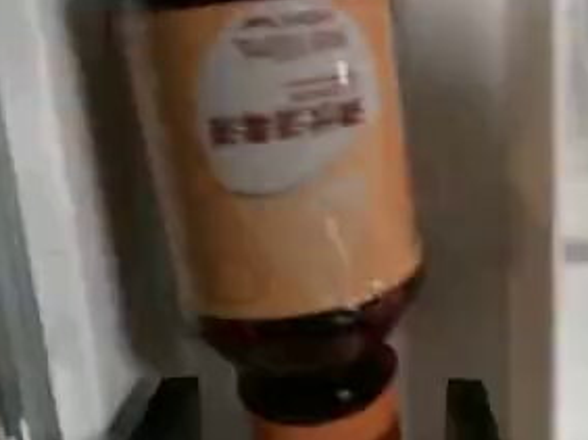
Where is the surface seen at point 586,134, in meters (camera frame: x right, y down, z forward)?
(0.055, -0.016, 0.147)

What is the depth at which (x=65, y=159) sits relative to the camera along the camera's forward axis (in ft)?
0.432

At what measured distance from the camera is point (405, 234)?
4.88 inches

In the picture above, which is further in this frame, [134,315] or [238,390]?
[134,315]

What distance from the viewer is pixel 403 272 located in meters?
0.123

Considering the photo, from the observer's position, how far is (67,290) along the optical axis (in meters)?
0.138

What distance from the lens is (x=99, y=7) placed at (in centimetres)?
13.9

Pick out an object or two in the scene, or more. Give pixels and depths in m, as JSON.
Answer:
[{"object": "open medical kit", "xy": [522, 165], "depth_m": 0.144}]

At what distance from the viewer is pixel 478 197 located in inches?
6.21

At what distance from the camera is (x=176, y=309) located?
0.562 ft

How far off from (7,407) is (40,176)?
40mm

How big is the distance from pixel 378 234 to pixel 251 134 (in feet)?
0.078

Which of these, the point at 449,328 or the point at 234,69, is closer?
the point at 234,69

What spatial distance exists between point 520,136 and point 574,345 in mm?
56

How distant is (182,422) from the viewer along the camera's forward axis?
5.56 inches

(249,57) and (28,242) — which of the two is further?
(28,242)

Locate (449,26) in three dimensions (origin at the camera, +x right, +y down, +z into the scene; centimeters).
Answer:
(2.9, -3.6, 14.6)

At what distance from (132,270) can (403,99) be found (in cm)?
6.0
